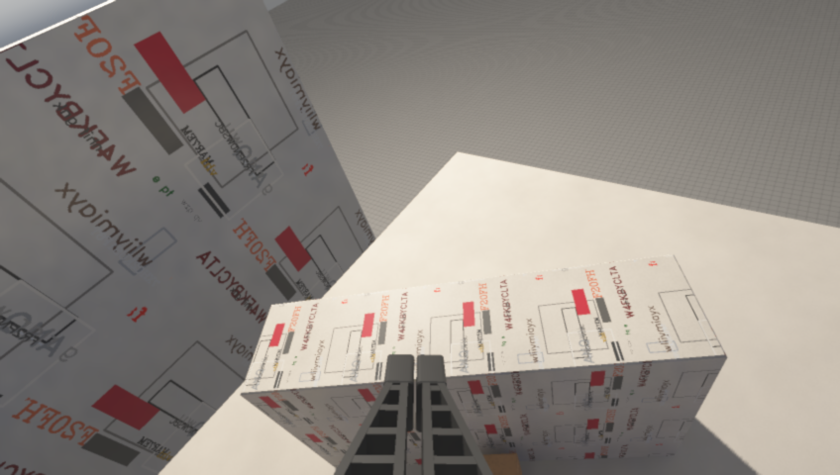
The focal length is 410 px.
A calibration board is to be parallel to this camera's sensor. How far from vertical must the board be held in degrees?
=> 43
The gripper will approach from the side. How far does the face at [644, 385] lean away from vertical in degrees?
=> 0
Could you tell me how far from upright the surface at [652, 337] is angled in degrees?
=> 90
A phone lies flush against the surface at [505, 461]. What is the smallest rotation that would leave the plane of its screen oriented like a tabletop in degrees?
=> 0
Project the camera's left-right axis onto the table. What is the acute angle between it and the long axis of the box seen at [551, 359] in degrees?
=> 2
